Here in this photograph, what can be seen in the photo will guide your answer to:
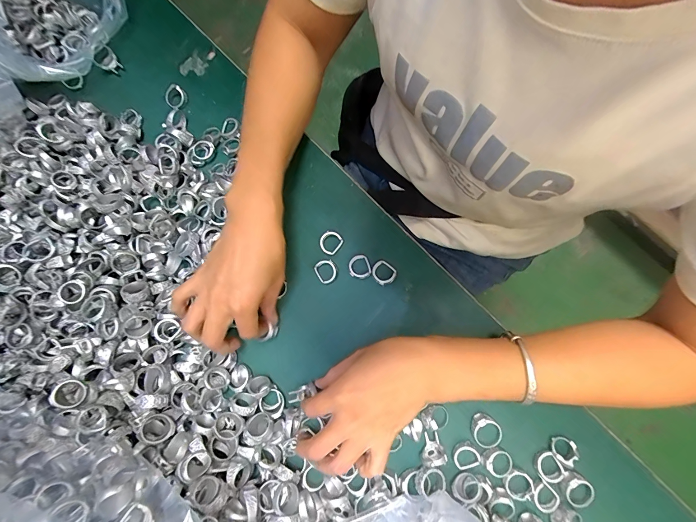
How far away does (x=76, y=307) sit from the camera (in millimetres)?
324

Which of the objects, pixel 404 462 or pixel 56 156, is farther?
pixel 56 156

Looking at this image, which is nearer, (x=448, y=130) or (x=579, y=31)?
(x=579, y=31)

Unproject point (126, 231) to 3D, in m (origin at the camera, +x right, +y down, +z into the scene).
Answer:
(-0.235, -0.031, 0.351)

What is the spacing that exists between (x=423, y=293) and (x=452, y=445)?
0.144 meters

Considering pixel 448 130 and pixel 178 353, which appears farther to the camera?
pixel 178 353

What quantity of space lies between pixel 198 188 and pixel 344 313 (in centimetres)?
21.0

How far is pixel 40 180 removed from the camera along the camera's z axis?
0.370 metres

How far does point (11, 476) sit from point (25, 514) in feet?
0.133

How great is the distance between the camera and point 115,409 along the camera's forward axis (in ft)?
1.003

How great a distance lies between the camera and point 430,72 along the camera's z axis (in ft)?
0.774

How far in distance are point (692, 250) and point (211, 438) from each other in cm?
40.2

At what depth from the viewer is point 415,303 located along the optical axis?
336 millimetres

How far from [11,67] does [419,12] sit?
450mm

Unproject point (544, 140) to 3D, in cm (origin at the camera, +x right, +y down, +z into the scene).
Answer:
(12.3, -7.5, 20.8)

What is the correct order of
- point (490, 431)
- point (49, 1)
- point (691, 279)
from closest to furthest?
point (691, 279) → point (490, 431) → point (49, 1)

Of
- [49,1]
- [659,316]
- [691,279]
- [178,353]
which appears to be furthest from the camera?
[49,1]

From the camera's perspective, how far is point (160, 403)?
29.8cm

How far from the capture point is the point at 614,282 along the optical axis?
100.3cm

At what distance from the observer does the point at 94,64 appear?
40.0 centimetres

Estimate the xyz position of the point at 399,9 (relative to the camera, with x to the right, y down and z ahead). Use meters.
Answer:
(0.036, -0.175, 0.231)

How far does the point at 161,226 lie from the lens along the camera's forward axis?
0.356m

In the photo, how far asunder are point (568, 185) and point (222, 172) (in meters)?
0.328
